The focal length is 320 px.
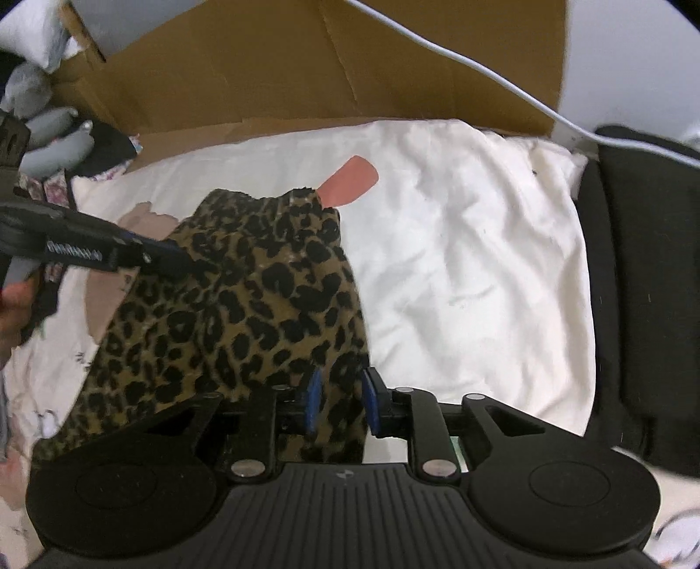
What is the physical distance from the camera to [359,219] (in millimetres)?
267

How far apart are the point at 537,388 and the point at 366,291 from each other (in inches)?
5.36

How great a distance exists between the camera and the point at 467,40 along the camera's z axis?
0.220 meters

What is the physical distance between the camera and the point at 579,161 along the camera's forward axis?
0.215m

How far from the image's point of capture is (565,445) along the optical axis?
0.184ft

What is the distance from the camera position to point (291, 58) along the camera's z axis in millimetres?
328

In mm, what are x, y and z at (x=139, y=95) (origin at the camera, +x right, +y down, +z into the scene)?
(-423, -416, 465)

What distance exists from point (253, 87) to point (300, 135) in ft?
0.495

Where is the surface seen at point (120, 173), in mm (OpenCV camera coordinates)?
(-444, -248, 492)

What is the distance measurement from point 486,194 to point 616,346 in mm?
149

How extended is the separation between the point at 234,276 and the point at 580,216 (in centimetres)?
26.8

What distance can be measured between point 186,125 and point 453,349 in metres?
0.624

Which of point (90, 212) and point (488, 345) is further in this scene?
point (90, 212)

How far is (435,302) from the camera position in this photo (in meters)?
0.216

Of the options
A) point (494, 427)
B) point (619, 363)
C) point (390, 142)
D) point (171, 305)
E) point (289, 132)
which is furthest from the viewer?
point (289, 132)

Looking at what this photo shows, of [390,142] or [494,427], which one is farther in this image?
[390,142]

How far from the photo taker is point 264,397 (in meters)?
0.088

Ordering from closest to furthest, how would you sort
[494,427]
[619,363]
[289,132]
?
[494,427], [619,363], [289,132]

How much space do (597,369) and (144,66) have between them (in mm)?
743

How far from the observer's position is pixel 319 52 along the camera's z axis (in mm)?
307

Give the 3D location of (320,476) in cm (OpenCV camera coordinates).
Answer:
(-0.5, 3.4, 5.6)

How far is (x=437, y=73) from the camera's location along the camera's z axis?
27.3 cm

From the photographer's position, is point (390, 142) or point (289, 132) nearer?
point (390, 142)
